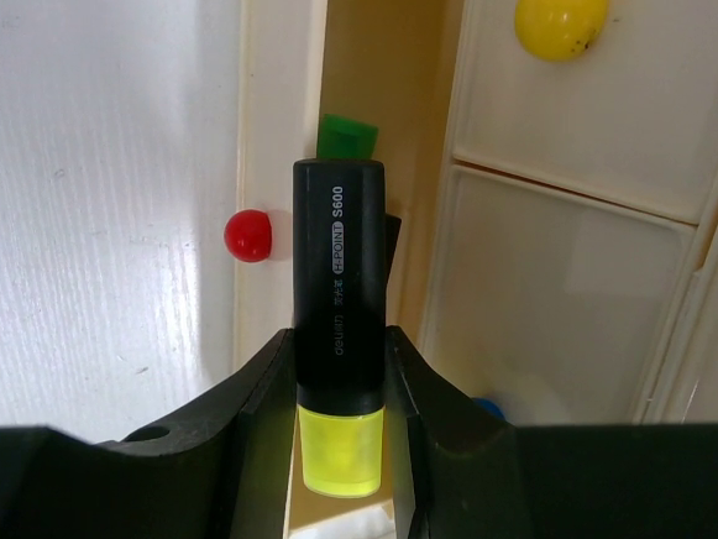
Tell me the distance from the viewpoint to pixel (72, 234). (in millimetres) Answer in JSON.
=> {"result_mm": 184}
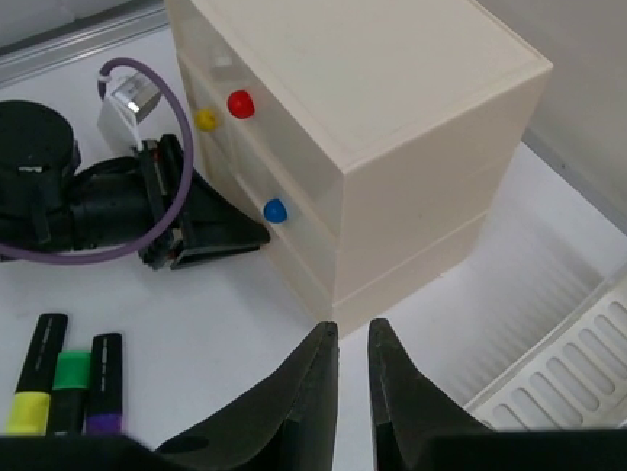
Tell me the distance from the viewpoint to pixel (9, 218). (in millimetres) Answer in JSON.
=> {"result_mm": 408}
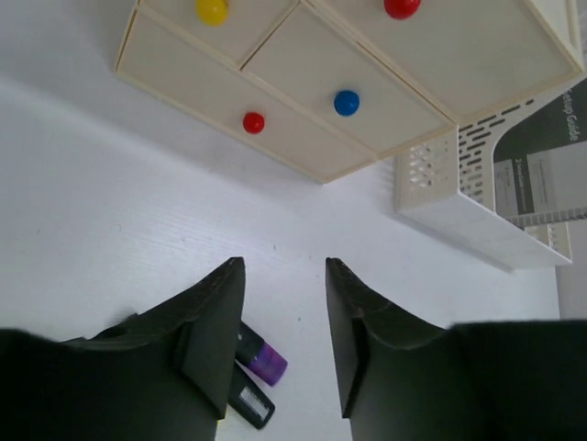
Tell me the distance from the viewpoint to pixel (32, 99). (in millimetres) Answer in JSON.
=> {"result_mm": 251}
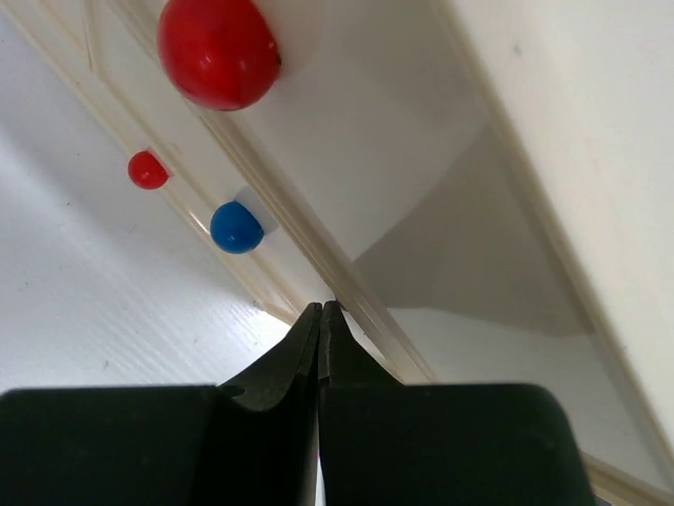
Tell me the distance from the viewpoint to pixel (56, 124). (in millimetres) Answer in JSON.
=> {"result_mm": 219}
